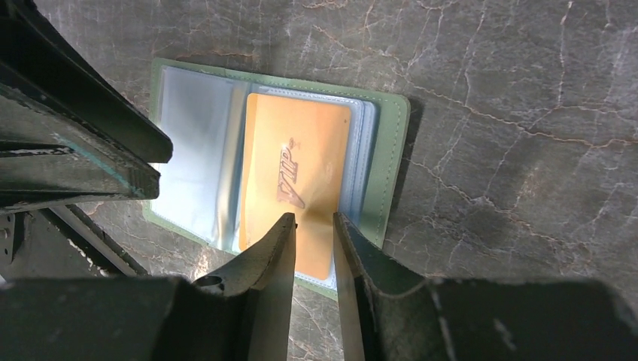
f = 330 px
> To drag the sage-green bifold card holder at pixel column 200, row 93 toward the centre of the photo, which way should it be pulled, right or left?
right
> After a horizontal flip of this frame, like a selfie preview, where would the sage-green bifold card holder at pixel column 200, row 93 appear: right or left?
right
